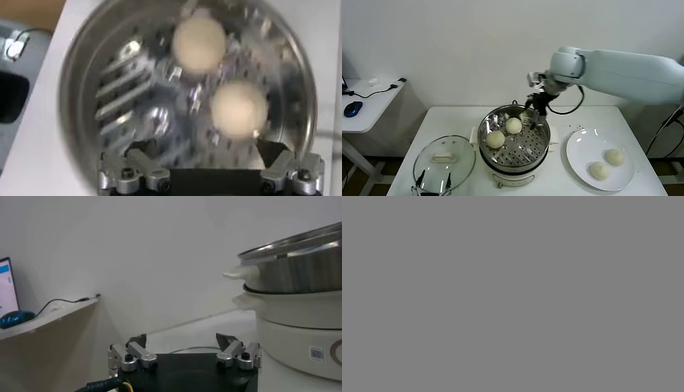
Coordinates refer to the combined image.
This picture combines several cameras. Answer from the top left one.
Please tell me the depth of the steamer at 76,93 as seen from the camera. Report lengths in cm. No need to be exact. 34 centimetres.
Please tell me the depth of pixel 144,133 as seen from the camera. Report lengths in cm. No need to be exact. 36 centimetres.
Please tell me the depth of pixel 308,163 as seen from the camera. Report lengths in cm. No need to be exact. 16 centimetres.
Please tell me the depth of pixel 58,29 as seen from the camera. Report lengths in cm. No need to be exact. 52 centimetres.
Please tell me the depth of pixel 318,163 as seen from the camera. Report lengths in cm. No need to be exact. 16 centimetres.
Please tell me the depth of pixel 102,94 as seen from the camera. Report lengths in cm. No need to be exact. 36 centimetres.
